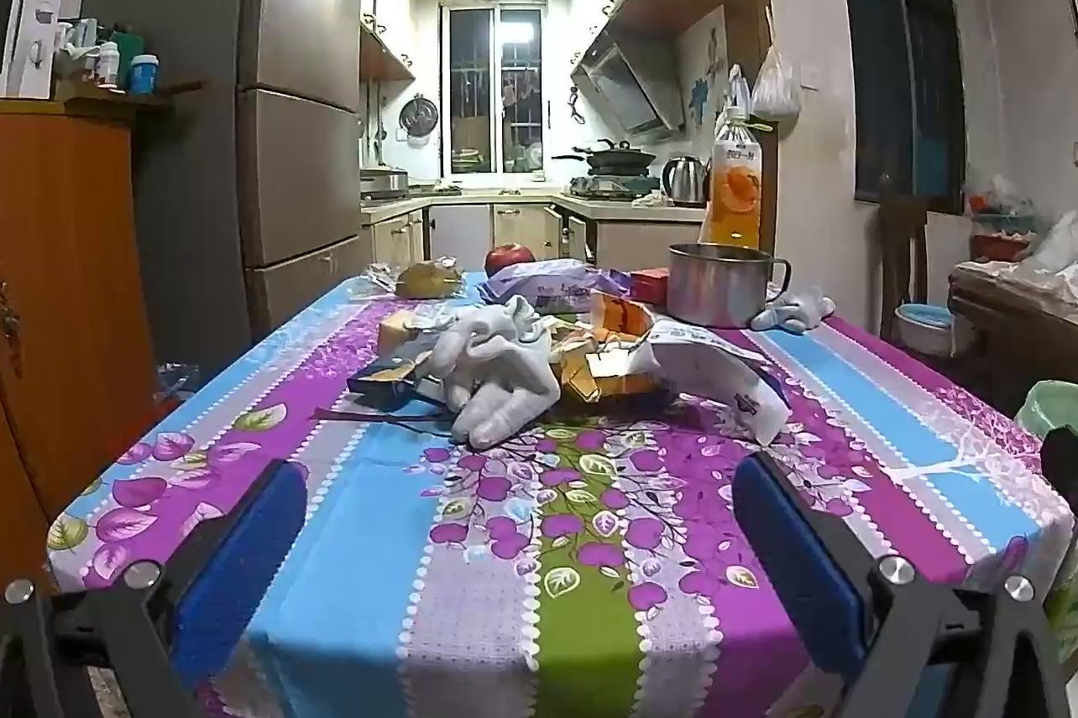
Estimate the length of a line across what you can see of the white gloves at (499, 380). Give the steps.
Actual size ≈ 9.0 cm
Endpoints: (472, 311), (519, 430)
Size in the image = √((519 − 472)² + (430 − 311)²) = 128 px
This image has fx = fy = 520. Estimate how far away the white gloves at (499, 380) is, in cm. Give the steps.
Distance = focal length × actual size / size in the image = 520 × 9.0 / 128 = 36.6 cm
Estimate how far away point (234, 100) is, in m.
0.789
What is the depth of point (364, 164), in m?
3.291
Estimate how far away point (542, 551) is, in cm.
24.3
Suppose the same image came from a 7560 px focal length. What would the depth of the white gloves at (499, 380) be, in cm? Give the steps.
Distance = focal length × actual size / size in the image = 7560 × 9.0 / 128 = 531.6 cm
